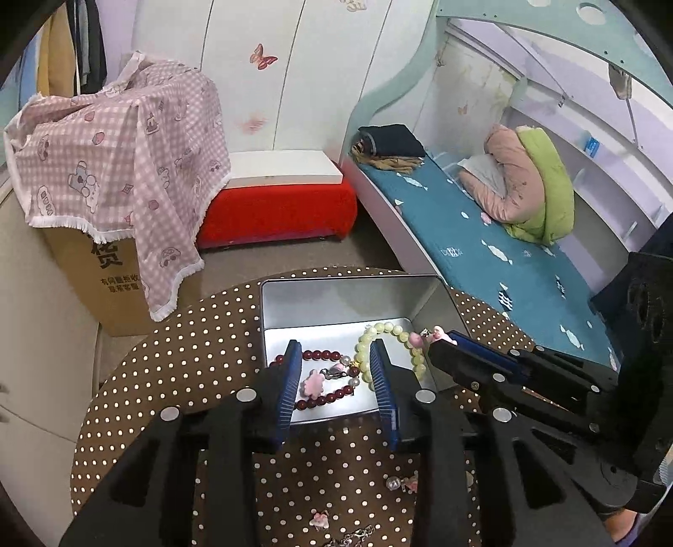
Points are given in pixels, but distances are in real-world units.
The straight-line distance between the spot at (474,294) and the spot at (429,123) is 1158 millimetres.
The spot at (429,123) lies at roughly 1296 millimetres from the camera.
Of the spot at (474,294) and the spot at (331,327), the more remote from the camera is the spot at (474,294).
